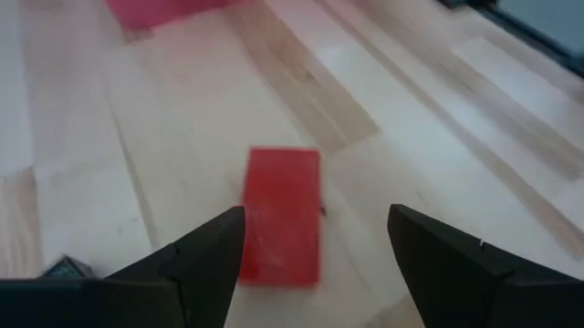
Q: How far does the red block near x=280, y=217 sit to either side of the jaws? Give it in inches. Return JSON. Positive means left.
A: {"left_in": 0.6}
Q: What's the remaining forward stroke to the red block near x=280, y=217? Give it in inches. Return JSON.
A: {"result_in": 0.6}
